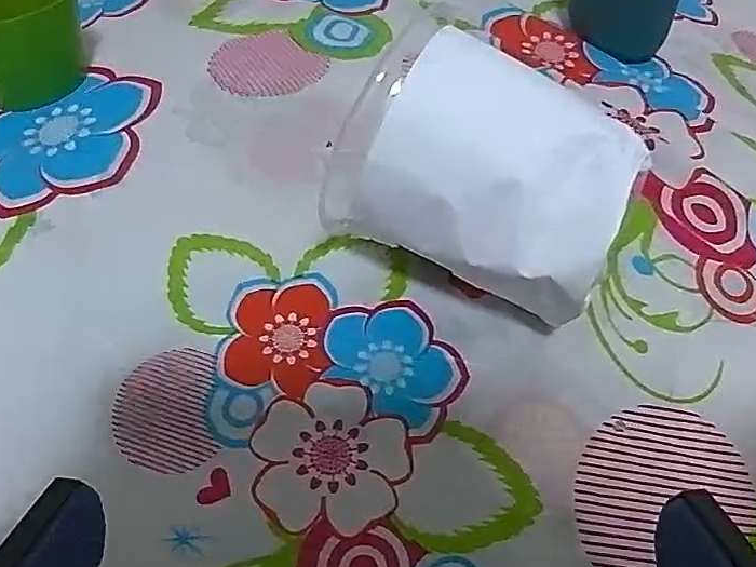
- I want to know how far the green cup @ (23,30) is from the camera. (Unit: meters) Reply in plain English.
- The green cup @ (23,30) sits 0.225m from the camera.
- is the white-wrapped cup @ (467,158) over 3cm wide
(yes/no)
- Yes
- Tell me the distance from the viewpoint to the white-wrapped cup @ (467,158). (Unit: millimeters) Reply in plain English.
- In camera coordinates, the white-wrapped cup @ (467,158) has a depth of 161mm.
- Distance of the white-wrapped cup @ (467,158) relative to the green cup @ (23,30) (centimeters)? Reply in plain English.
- The 3D distance between the green cup @ (23,30) and the white-wrapped cup @ (467,158) comes to 19.1cm.
